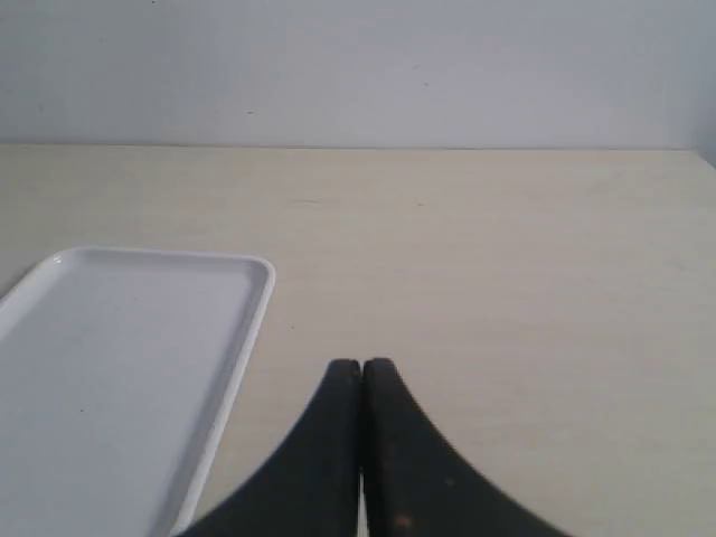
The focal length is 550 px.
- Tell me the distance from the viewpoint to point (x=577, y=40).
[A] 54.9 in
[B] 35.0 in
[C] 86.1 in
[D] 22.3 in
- [D]
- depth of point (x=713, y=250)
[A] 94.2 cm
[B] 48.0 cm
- [B]
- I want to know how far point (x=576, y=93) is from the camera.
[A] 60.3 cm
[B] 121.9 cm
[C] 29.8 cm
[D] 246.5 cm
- [A]
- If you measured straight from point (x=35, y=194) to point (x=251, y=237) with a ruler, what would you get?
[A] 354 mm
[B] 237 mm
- [B]
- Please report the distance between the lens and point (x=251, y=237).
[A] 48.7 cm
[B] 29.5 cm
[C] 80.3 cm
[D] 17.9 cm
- [A]
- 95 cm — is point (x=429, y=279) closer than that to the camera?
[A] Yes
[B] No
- [A]
